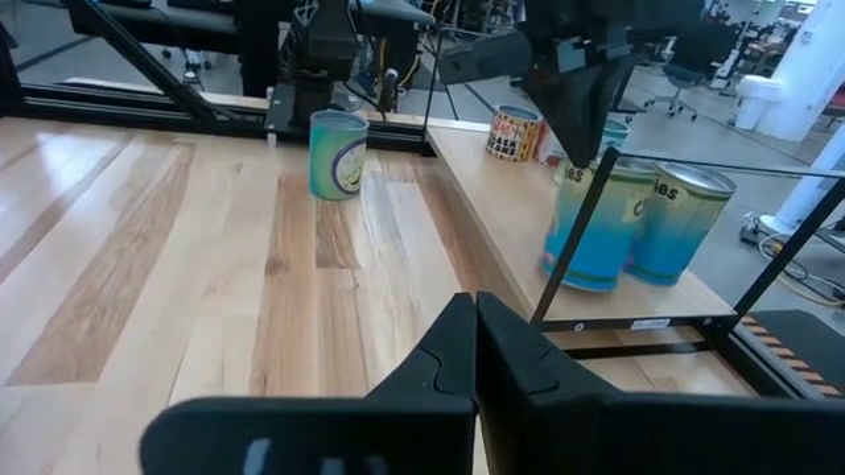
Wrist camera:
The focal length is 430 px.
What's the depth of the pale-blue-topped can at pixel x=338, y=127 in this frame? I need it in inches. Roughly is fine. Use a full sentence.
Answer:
From where the picture was taken, the pale-blue-topped can at pixel x=338, y=127 is about 19 inches away.
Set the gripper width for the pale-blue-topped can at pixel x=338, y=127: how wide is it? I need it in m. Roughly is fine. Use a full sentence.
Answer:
The pale-blue-topped can at pixel x=338, y=127 is approximately 0.06 metres in width.
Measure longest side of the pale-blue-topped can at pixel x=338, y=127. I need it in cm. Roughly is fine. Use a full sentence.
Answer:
The real-world length of the pale-blue-topped can at pixel x=338, y=127 comes to approximately 11 centimetres.
